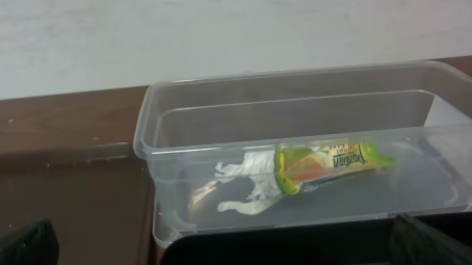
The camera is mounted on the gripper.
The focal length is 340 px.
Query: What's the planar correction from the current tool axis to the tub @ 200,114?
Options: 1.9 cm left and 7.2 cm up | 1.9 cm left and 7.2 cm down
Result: 1.9 cm left and 7.2 cm down
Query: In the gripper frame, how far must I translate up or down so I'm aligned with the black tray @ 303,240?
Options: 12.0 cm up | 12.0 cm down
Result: 12.0 cm down
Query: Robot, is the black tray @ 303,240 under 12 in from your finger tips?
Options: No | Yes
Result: Yes
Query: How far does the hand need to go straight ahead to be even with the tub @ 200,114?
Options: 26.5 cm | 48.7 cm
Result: 26.5 cm
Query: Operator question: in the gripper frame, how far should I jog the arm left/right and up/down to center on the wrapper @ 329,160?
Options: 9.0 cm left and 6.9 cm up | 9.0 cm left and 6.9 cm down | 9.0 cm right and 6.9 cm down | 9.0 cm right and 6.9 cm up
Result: 9.0 cm right and 6.9 cm down
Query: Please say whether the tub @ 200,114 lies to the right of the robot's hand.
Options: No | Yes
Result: No
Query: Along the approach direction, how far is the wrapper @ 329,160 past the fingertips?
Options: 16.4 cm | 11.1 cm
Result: 16.4 cm
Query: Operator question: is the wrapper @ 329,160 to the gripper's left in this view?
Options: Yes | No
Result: No
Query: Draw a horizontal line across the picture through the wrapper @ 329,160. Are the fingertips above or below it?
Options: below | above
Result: below
